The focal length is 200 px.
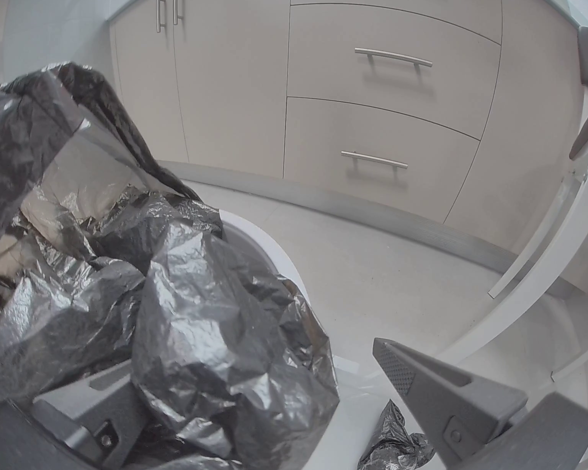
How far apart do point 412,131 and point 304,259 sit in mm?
384

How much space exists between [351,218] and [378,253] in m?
0.153

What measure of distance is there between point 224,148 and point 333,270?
0.479m

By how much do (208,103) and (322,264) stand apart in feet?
1.839

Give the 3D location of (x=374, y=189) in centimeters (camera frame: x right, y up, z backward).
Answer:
(20.6, 11.5, -48.7)

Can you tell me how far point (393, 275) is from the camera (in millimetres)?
463

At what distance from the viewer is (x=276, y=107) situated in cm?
44.7

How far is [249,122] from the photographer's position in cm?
49.3

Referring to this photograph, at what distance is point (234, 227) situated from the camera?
0.502 ft

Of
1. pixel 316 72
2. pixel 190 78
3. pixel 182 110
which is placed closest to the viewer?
pixel 316 72

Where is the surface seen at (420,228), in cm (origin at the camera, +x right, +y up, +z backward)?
(38.3, 2.2, -54.7)

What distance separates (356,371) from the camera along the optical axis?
28.4cm

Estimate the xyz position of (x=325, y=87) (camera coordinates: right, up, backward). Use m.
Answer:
(0.075, 0.329, -0.385)

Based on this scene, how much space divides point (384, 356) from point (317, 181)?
498 millimetres

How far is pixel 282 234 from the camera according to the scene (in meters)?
0.546

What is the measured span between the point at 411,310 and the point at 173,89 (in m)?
0.907

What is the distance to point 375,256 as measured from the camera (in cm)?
51.0

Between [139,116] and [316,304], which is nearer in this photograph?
[316,304]

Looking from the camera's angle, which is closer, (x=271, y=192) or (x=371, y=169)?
(x=371, y=169)

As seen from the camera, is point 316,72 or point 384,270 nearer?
point 316,72

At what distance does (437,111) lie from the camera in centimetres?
32.8

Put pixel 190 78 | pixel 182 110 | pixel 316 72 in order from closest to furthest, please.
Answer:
pixel 316 72, pixel 190 78, pixel 182 110

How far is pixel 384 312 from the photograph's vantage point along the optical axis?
0.379 m
